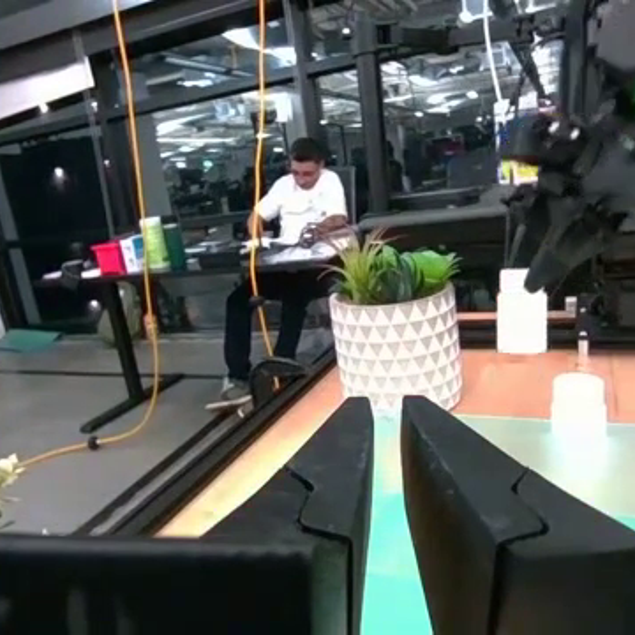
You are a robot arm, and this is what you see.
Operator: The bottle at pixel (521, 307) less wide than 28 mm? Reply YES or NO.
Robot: NO
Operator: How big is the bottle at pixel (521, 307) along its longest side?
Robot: 70 mm
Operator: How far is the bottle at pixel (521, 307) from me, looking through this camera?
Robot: 480 mm
